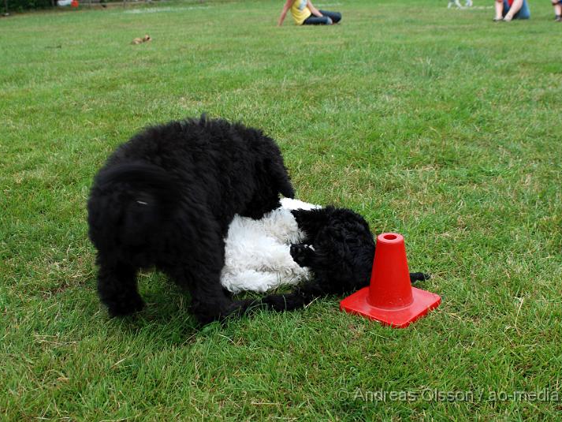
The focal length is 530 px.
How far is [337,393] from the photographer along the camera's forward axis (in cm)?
209

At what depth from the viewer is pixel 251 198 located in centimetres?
298

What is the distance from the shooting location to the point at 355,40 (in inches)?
430

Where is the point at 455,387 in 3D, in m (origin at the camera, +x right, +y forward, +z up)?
(0.69, 2.10, -0.70)

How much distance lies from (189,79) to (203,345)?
229 inches

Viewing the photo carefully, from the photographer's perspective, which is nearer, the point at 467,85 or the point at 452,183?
the point at 452,183

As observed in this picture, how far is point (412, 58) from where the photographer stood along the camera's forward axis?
28.0 feet

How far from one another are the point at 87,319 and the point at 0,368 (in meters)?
0.46

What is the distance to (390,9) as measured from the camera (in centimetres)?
2035

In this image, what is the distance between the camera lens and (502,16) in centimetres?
1491

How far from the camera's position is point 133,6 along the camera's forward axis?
2928 cm

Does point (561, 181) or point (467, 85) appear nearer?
point (561, 181)

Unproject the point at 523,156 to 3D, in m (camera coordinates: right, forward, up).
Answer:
(2.10, 4.58, 0.47)

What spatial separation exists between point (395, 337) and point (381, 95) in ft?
15.1

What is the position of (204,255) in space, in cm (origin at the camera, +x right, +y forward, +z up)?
(-34, 233, -20)

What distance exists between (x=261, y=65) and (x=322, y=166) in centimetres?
446

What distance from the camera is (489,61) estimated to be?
8124mm

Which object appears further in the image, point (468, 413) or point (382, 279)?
point (382, 279)

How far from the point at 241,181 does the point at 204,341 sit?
2.83ft

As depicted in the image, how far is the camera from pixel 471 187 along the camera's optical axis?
161 inches

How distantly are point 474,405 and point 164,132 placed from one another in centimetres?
183

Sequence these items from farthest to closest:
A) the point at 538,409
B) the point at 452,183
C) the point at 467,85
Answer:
1. the point at 467,85
2. the point at 452,183
3. the point at 538,409

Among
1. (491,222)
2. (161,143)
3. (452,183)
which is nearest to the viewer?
(161,143)
